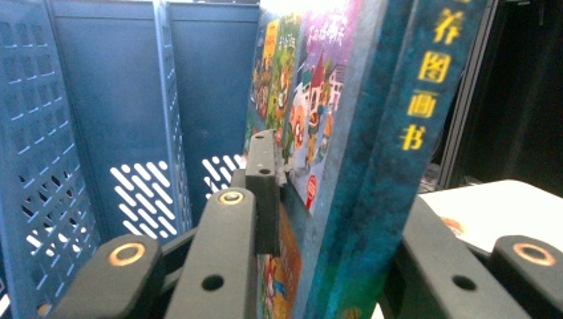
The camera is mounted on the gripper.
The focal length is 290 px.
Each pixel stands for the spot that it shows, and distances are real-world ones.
How far apart, point to point, are point column 513, row 63 and point column 527, row 104? Round it.
19 cm
How far apart, point to point, are point column 229, row 158 and point column 252, row 23? Round it.
13 cm
How far apart, point to point, are point column 128, row 96 and point column 202, row 27? Round it.
9 cm
Taking point column 252, row 23 as the closer one, how much farther is point column 229, row 158? Round it.
4 cm
Point column 128, row 96 and point column 527, row 104: which of them is farther from the lens?
point column 527, row 104
How far off is point column 513, row 63 from whoever took this picture? Round it.
121 cm
So how far away from us is point column 202, row 27 in this picture? Round it.
24 cm
